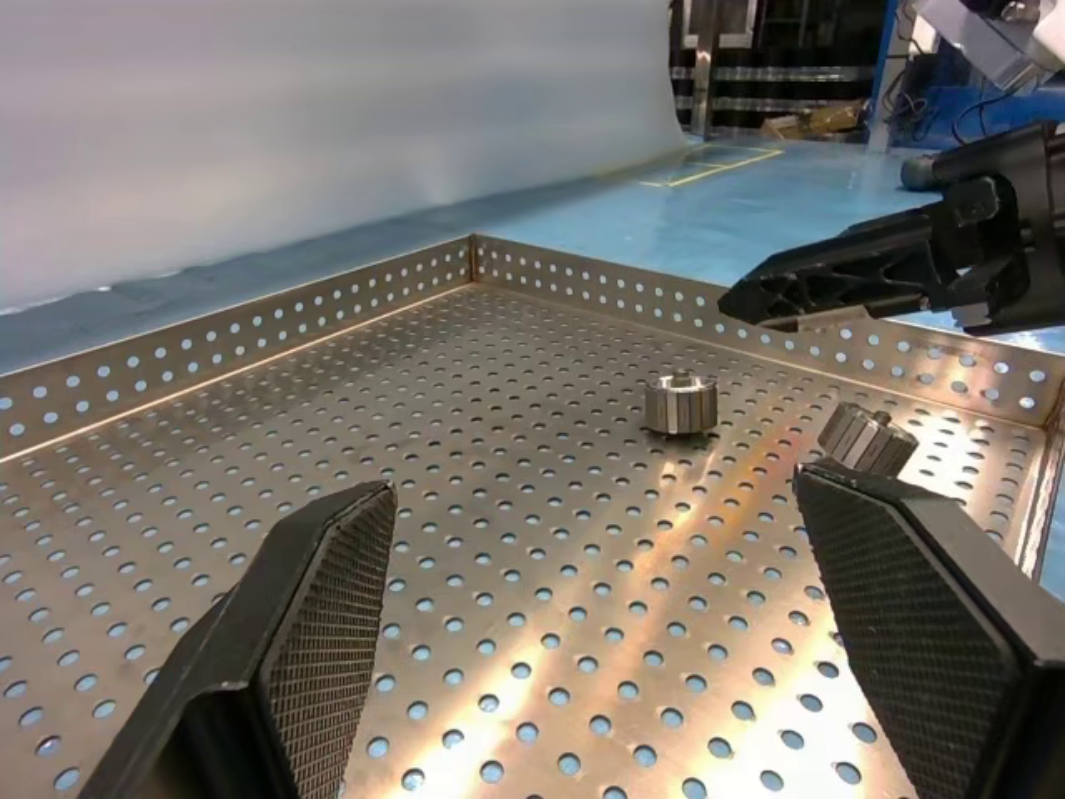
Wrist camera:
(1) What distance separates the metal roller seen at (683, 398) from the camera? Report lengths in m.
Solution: 0.309 m or so.
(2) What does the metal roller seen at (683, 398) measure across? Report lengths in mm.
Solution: I'd put it at 33 mm.
